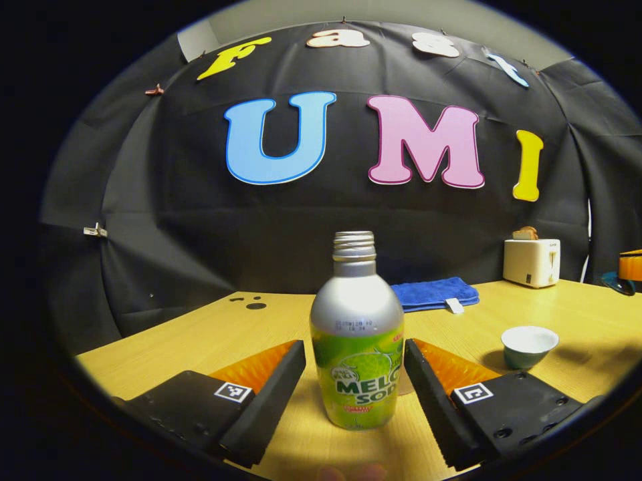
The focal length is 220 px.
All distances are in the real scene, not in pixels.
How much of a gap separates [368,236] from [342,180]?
42.3cm

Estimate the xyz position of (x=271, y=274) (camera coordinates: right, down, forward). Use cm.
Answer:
(-14.4, 10.9, 59.0)

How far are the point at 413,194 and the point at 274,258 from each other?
42.2cm

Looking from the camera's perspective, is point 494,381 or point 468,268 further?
point 468,268

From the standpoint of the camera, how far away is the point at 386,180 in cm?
50.2

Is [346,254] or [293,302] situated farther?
[293,302]

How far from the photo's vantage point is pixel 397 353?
10.8 centimetres

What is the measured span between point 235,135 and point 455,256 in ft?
2.491

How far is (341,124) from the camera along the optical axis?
0.492 metres

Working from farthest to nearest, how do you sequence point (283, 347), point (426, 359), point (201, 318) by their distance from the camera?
1. point (201, 318)
2. point (283, 347)
3. point (426, 359)

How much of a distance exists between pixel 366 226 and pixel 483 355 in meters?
0.427

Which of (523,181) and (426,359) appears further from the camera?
(523,181)

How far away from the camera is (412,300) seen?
17.33 inches

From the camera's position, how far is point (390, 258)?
1.804 ft

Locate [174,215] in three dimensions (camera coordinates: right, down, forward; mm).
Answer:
(-472, -90, 560)

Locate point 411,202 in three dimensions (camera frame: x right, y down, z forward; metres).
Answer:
(0.234, -0.115, 0.516)

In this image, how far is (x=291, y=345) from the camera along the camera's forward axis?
138 millimetres

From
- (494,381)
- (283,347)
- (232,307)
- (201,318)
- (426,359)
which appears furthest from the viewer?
(232,307)

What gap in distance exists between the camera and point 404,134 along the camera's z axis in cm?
48.1

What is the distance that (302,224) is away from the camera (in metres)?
0.548

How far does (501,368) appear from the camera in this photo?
0.473 ft

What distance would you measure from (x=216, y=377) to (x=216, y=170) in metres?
0.595

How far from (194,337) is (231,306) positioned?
193mm
